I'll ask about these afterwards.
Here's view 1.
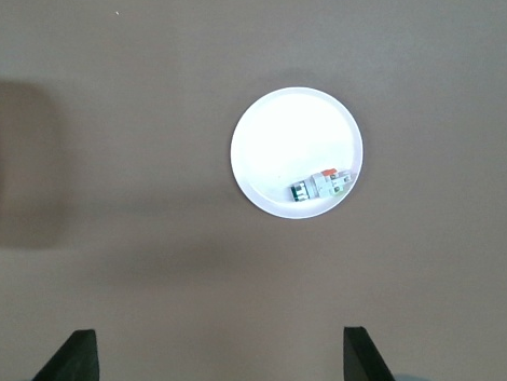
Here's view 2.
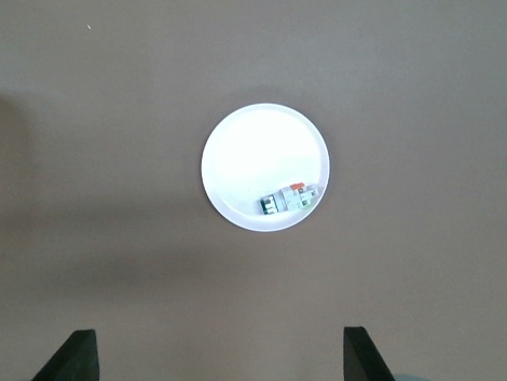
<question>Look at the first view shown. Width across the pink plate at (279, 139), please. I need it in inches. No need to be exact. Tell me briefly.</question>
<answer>Something like 7 inches.</answer>
